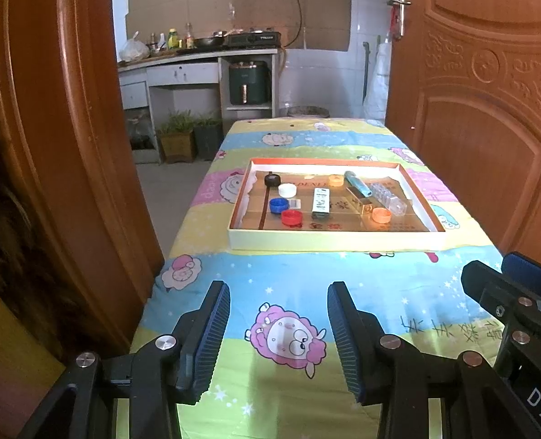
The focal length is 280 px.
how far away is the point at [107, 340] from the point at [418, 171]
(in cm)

About 64.2 cm.

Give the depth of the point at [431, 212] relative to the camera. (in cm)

About 38.5 cm.

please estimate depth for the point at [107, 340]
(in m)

About 0.252 m.

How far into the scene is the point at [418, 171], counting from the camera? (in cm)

About 55.8 cm.

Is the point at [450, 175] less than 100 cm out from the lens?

Yes.

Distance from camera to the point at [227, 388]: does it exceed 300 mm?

No.

